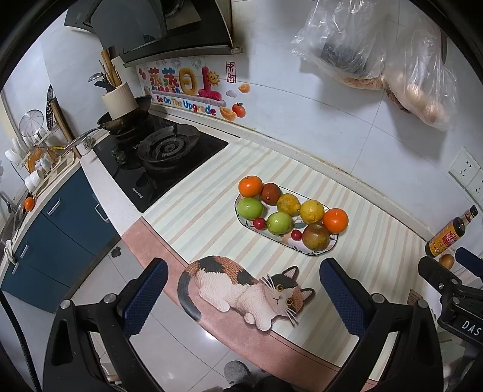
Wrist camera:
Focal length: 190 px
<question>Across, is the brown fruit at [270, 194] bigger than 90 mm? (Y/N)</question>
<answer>N</answer>
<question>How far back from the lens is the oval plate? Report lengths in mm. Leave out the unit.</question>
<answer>429</answer>
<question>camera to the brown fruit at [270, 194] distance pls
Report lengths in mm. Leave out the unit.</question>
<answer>460</answer>
